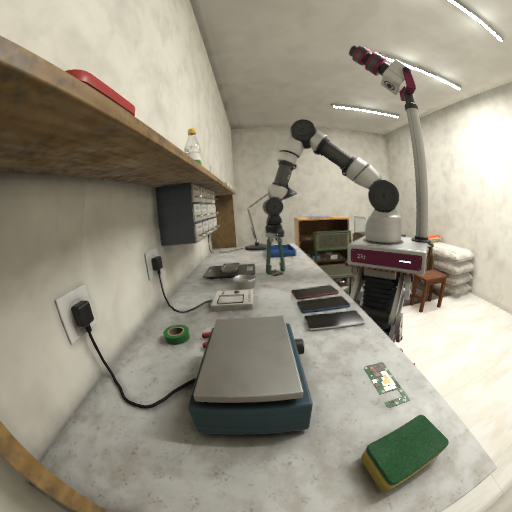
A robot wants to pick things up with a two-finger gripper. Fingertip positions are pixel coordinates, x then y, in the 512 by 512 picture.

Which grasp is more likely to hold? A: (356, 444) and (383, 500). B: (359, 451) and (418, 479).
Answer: B

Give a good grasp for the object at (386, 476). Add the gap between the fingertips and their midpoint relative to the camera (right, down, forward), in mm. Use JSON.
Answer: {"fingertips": [[385, 433], [421, 478]], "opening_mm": 87, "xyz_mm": [175, 238, 143]}

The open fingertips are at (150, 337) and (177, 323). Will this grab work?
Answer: No

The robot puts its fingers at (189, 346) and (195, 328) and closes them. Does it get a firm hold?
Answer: No

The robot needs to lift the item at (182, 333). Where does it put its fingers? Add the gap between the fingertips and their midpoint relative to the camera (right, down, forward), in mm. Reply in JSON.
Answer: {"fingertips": [[160, 339], [194, 332]], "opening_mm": 83, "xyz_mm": [-185, 190, 476]}

